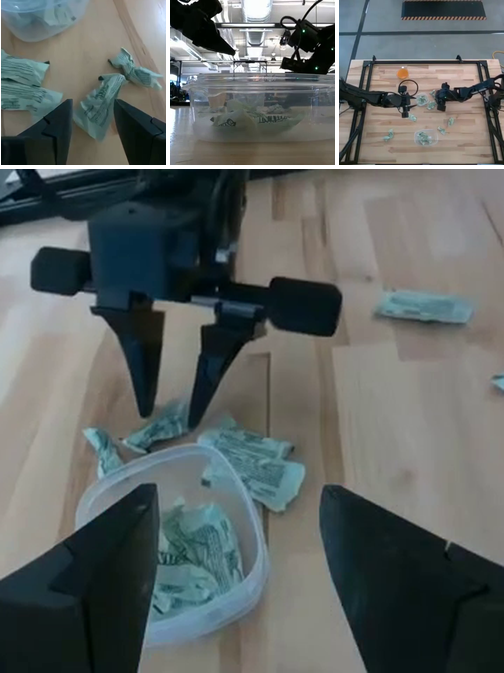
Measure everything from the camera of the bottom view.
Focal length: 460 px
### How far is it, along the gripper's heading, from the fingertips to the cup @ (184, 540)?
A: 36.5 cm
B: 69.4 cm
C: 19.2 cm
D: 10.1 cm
D: 10.1 cm

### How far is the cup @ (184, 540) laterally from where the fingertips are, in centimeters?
1.9 cm left.

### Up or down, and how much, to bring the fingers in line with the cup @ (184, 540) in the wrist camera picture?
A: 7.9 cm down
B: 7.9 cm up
A: 7.9 cm down

